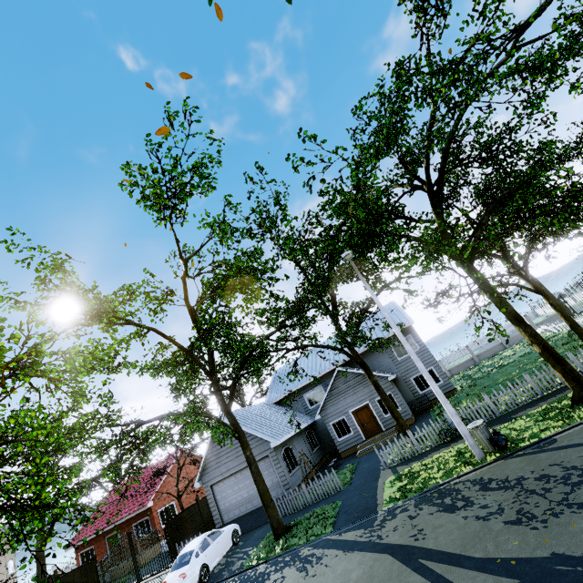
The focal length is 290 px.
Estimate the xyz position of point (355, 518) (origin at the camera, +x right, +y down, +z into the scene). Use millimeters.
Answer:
(2509, 8881, 11391)

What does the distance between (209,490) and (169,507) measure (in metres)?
10.8

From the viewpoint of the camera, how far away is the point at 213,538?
604 inches

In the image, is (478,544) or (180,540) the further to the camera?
(180,540)

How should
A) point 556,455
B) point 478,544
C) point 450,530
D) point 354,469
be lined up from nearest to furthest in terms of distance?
point 478,544 → point 450,530 → point 556,455 → point 354,469

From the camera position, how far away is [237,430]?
1520 cm

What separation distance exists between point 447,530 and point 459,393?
54.0 ft

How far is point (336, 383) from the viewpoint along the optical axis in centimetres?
2316

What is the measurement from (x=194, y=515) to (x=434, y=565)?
1923 cm

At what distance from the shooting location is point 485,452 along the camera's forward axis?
10.8 meters

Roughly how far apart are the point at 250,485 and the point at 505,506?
52.0ft

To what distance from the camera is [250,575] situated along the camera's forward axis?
1149 cm

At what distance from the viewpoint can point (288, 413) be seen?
2550 centimetres

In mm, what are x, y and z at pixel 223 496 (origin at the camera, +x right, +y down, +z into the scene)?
(-4543, 13691, 19516)

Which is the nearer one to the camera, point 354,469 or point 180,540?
point 354,469

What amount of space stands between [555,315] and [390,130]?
30869 millimetres

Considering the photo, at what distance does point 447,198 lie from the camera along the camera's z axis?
1514 centimetres

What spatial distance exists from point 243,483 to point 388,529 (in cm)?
1270

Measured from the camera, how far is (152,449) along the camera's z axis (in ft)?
181

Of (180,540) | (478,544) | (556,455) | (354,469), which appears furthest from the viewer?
(180,540)

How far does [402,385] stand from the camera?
949 inches

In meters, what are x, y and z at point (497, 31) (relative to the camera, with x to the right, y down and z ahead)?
(4.32, -5.45, 6.11)

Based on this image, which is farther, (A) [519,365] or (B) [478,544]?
(A) [519,365]
